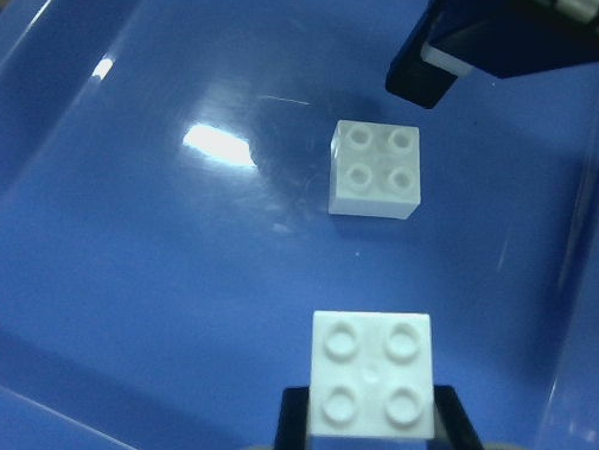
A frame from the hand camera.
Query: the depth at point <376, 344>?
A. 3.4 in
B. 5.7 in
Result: B. 5.7 in
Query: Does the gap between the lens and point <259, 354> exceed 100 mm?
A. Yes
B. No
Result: A. Yes
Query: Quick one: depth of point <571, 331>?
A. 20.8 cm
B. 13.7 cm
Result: A. 20.8 cm
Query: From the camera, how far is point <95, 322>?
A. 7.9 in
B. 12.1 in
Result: A. 7.9 in
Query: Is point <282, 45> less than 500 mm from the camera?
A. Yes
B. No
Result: A. Yes
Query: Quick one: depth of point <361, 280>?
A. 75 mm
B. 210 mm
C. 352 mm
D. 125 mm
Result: B. 210 mm
